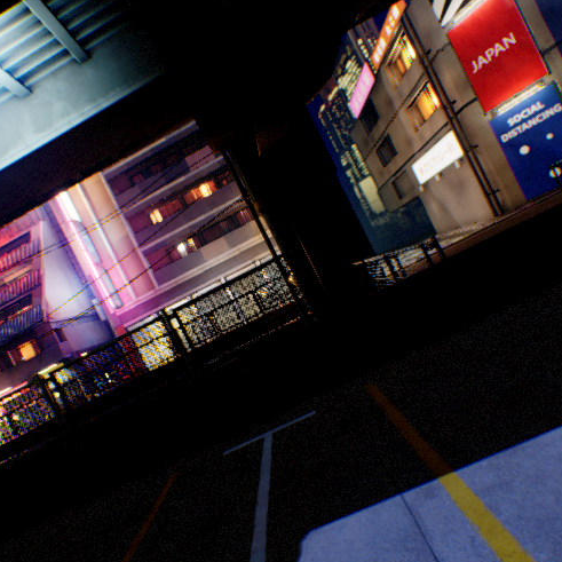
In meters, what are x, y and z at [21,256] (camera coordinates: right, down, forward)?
(-22.97, -2.09, 30.50)

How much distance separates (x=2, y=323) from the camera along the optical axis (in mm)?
29366

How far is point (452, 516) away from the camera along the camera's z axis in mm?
2262

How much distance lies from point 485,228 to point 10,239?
3725 centimetres

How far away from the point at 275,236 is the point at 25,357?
26.1 meters

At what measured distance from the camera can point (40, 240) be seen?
30.9 meters

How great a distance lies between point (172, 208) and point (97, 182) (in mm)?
5720

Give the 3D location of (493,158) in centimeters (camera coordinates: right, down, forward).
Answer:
(1043, -599, 1969)

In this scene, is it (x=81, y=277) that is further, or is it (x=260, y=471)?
(x=81, y=277)

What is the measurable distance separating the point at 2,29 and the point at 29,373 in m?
25.8

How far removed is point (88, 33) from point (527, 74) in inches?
718

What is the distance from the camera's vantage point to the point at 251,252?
26923mm

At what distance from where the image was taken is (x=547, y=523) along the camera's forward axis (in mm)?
1976

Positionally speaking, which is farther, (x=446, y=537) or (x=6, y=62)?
(x=6, y=62)

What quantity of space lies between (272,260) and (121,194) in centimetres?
2601

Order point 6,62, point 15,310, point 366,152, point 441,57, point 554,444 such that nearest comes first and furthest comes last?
1. point 554,444
2. point 6,62
3. point 441,57
4. point 15,310
5. point 366,152

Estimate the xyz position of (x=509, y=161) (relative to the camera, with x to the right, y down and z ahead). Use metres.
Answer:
(10.95, -5.68, 19.28)

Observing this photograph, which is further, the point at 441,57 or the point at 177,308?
the point at 441,57

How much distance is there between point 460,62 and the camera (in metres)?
19.3

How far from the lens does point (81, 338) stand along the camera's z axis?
28939 mm

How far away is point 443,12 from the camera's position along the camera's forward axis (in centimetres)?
1918

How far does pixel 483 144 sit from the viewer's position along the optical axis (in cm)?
1979

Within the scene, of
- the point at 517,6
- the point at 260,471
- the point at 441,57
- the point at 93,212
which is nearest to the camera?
the point at 260,471
